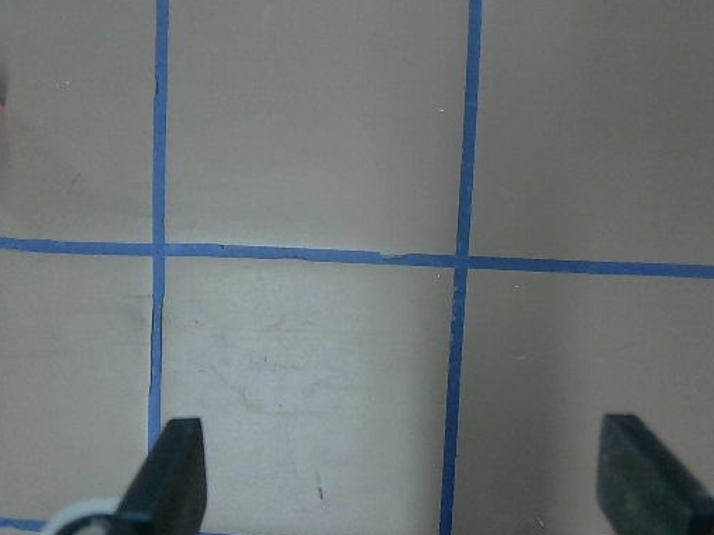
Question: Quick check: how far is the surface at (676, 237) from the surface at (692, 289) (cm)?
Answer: 4.2

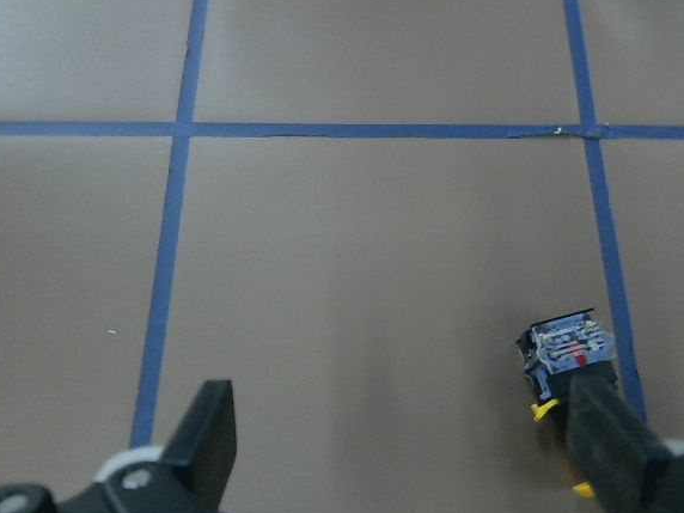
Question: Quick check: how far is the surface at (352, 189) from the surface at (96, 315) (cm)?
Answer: 15.1

